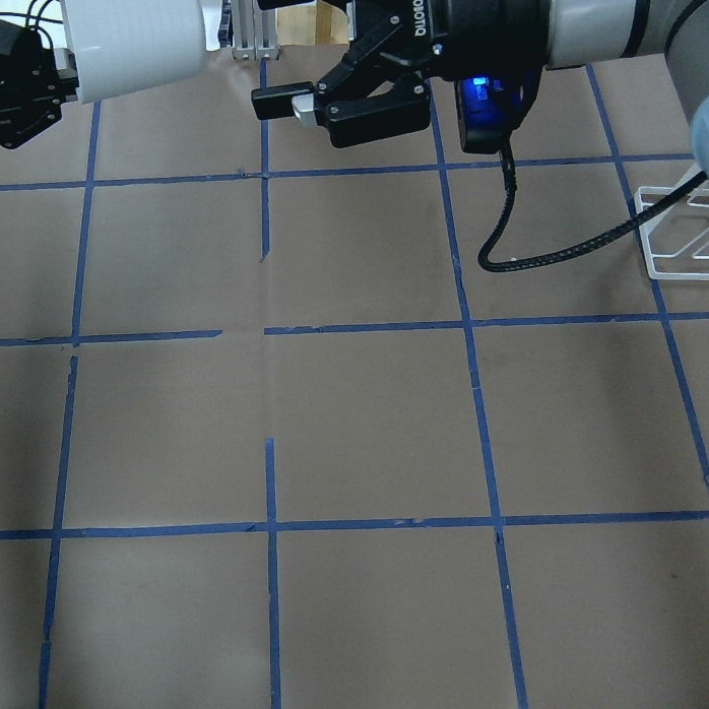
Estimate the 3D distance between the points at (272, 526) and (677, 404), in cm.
48.8
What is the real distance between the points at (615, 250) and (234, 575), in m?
0.62
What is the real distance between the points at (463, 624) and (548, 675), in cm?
9.2
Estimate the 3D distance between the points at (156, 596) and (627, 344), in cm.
62.4
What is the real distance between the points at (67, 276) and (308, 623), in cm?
52.3
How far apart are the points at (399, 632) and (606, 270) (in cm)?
51.5
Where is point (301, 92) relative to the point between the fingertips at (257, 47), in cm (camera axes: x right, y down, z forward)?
2.6, 4.1, -3.3
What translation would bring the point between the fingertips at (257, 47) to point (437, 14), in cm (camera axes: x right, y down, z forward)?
10.4, -0.2, -4.0
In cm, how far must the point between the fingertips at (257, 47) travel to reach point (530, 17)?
16.2
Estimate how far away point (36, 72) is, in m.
0.46
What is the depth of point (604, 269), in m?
0.90
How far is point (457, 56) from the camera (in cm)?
41.0
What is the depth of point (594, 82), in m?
1.02
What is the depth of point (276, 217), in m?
0.95
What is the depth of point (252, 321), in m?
0.89
